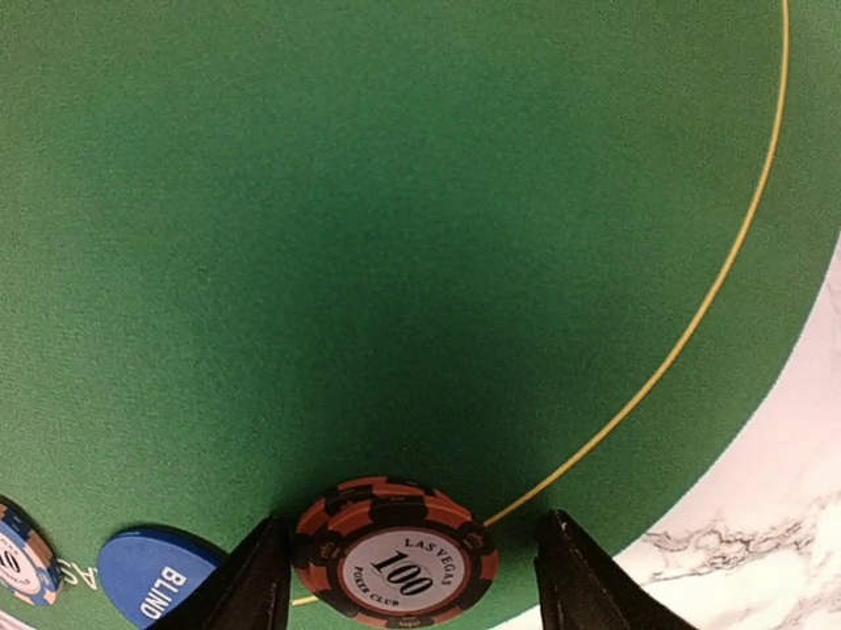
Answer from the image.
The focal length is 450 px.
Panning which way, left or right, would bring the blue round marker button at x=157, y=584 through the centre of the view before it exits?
Left
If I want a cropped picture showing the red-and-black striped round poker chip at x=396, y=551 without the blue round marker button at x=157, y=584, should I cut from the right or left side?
Left
